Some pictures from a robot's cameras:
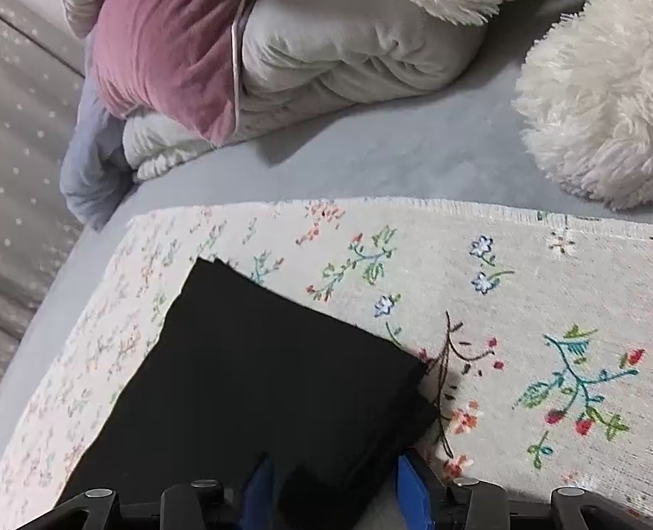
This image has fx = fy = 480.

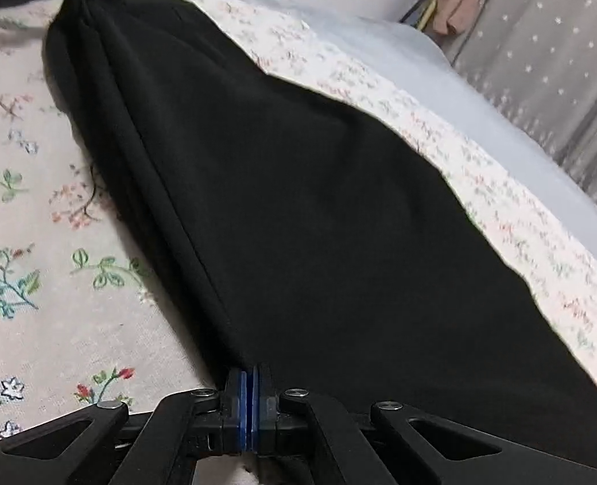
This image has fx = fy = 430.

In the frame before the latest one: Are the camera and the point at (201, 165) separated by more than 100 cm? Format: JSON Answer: {"answer": false}
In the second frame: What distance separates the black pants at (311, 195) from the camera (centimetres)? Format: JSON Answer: {"answer_cm": 27.0}
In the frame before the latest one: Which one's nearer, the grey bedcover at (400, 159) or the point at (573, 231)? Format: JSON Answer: {"answer": "point at (573, 231)"}
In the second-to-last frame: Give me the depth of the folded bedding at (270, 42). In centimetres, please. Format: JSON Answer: {"answer_cm": 27.3}
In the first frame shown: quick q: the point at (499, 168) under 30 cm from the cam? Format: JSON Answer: {"answer": true}
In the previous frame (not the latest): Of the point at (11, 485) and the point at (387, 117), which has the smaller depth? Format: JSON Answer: {"answer": "point at (387, 117)"}
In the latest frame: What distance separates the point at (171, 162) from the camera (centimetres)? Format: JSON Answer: {"answer_cm": 22.0}
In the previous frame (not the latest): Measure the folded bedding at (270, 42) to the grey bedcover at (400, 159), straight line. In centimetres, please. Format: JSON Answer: {"answer_cm": 11.5}
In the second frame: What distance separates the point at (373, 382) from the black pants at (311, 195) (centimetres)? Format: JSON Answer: {"answer_cm": 12.5}
